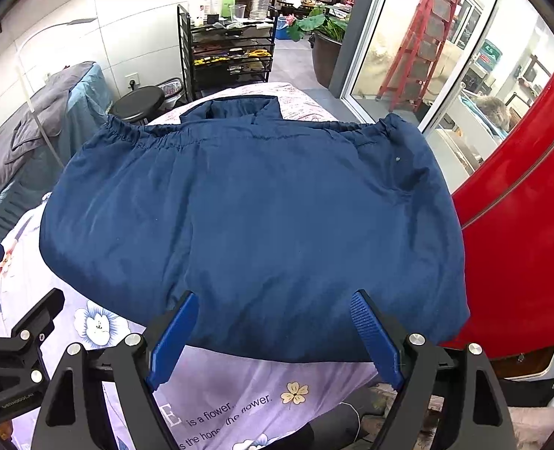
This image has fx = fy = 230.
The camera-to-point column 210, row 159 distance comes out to 241 mm.
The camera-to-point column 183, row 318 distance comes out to 90 mm.
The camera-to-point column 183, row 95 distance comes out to 1179 mm.
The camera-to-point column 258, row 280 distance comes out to 178 mm.
